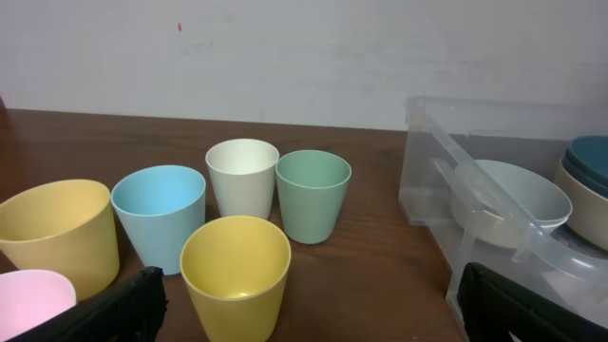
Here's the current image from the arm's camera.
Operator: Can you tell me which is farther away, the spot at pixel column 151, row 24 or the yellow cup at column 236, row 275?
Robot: the spot at pixel column 151, row 24
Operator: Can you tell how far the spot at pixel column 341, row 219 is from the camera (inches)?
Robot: about 15.0 inches
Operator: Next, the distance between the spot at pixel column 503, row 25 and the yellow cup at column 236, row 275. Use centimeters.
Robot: about 58.0 centimeters
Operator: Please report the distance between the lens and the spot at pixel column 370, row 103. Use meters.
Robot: about 0.589 meters
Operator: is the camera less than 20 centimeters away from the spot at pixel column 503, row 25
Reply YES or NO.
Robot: NO
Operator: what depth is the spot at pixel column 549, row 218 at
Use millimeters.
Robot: about 329 millimeters
